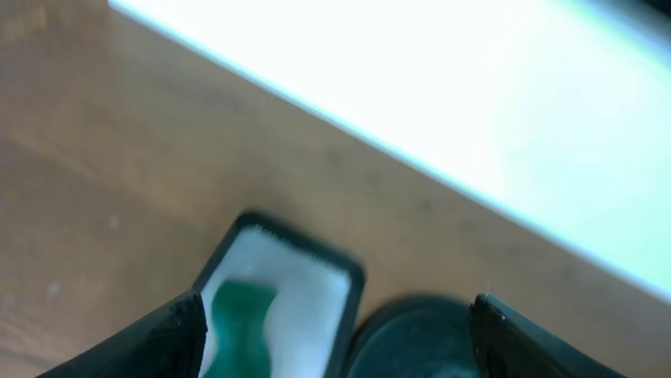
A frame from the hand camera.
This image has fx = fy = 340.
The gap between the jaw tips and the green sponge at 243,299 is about 325 millimetres.
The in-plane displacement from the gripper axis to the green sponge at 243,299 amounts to 107 millimetres left and 212 millimetres down.
